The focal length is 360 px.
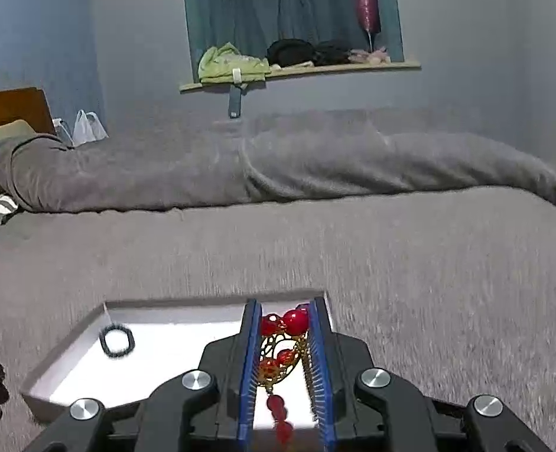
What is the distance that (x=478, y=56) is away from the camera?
1.973 m

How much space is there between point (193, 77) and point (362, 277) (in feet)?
7.408

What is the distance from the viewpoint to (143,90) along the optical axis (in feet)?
7.852

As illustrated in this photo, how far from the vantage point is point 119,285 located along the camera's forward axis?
550 mm

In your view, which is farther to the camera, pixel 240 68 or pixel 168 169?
pixel 240 68

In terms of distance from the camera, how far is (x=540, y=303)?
322mm

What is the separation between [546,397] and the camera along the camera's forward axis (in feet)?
0.695

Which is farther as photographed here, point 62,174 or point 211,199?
point 62,174

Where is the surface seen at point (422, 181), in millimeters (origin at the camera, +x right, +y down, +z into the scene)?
(320, -98, 757)

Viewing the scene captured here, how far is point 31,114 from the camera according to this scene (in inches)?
63.09

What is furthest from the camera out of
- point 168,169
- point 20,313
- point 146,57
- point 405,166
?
point 146,57

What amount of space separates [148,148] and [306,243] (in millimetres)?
901

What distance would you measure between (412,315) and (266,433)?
220 mm

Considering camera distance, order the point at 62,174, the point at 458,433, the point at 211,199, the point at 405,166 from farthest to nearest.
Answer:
the point at 62,174
the point at 211,199
the point at 405,166
the point at 458,433

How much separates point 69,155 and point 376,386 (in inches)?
61.60

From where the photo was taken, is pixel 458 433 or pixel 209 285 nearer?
pixel 458 433

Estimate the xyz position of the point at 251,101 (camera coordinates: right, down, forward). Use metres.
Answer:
(-0.180, -0.840, 2.352)

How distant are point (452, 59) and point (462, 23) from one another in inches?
10.71

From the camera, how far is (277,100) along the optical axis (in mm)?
2327

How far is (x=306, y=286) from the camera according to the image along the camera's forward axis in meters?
0.476

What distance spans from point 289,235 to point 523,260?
0.396 metres

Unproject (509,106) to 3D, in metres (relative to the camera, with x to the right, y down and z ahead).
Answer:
(1.600, -0.821, 2.046)

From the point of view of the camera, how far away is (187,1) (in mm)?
2128
